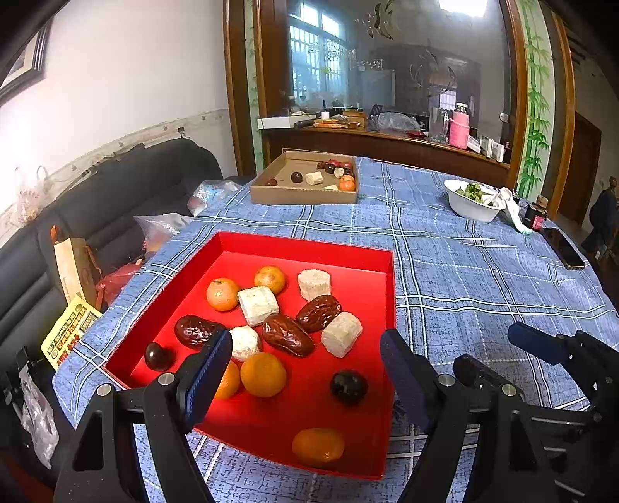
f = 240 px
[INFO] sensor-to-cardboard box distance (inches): 16
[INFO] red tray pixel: [309, 244]
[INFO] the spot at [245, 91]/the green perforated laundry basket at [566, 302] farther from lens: not found
